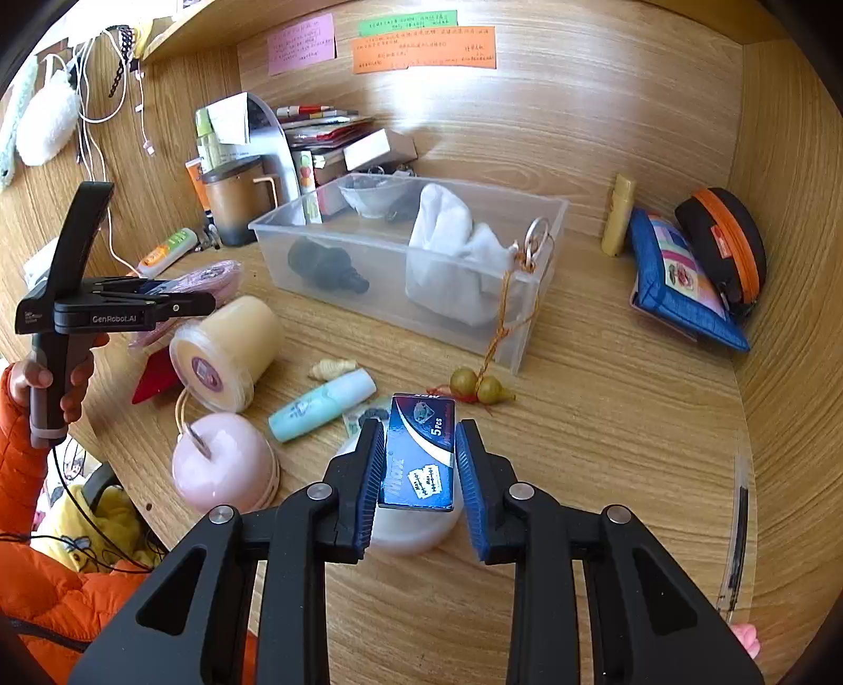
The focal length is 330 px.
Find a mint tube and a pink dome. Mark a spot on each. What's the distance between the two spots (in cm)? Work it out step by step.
Mint tube: pixel (322, 406), depth ≈ 19.0 cm
Pink dome: pixel (224, 464), depth ≈ 13.4 cm
Gap in the image plane ≈ 4.4 cm
Depth gap = 19.0 - 13.4 = 5.6 cm
Total distance = √(gap in the image plane² + depth gap²) = √(4.4² + 5.6²) = 7.1 cm
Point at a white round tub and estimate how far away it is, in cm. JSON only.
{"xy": [411, 532], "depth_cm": 12.1}
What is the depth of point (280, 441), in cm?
18.1
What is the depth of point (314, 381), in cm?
22.0
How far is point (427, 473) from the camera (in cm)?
9.8
